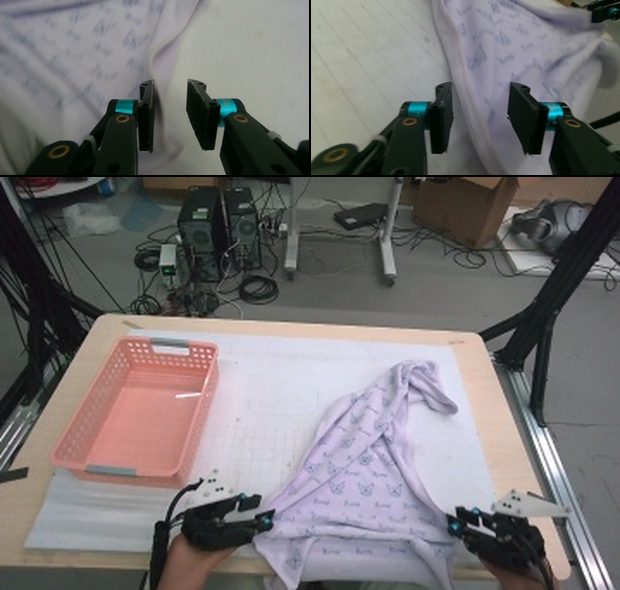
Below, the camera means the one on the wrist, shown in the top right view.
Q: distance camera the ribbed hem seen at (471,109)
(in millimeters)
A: 113 millimeters
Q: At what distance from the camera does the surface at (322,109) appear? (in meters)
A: 0.10 meters
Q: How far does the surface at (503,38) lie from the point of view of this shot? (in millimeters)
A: 214 millimeters
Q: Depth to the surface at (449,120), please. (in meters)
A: 0.09 meters
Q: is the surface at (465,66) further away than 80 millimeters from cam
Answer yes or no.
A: yes
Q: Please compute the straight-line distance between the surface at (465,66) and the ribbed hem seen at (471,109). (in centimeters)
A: 5 centimeters
